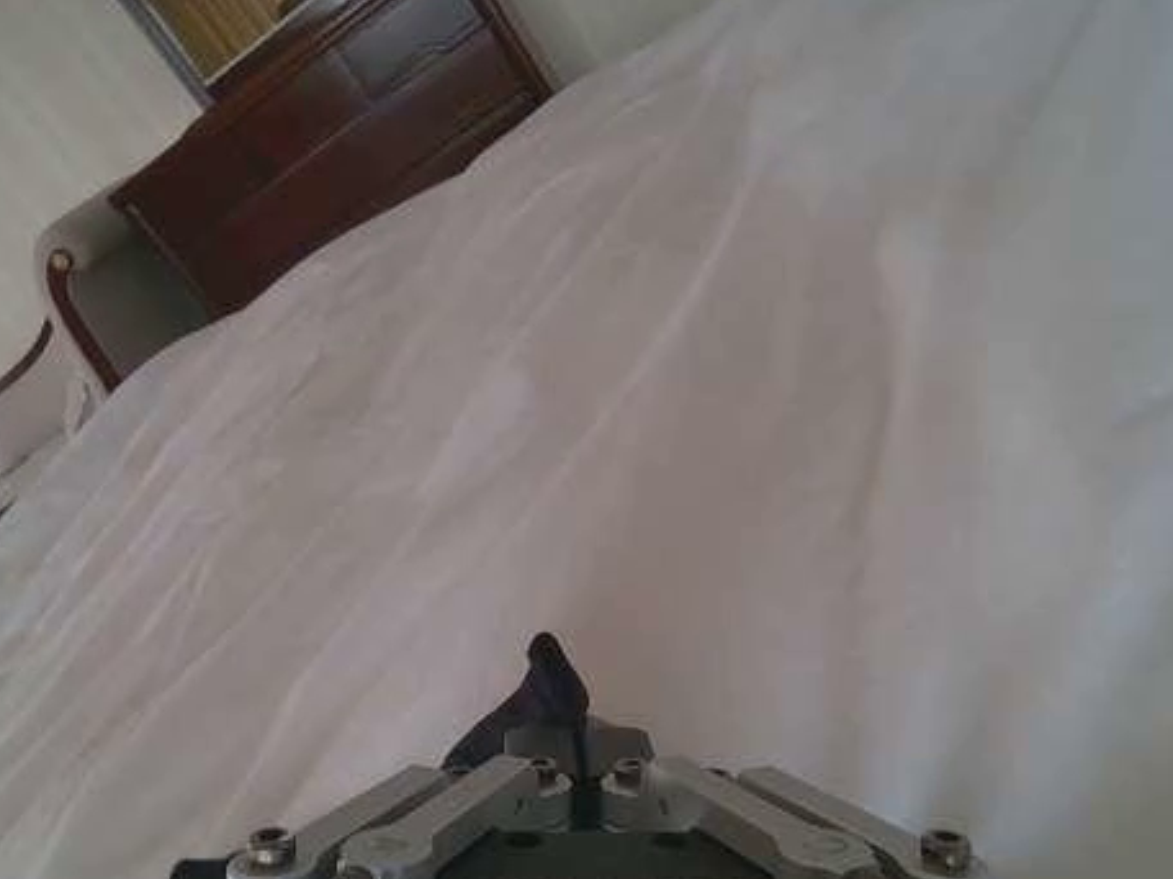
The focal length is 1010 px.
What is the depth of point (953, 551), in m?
0.260
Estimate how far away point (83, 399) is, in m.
2.852
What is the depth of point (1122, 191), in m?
0.321
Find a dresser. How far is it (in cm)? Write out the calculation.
Location: (371, 106)
Edges: (159, 249), (502, 16)
Span in the image = sqrt((502 - 159)^2 + (249 - 16)^2) = 415 px
Real span: about 113.4 cm
Depth = focal length * real span / span in the image = 1010 * 113.4 / 415 = 276.0 cm
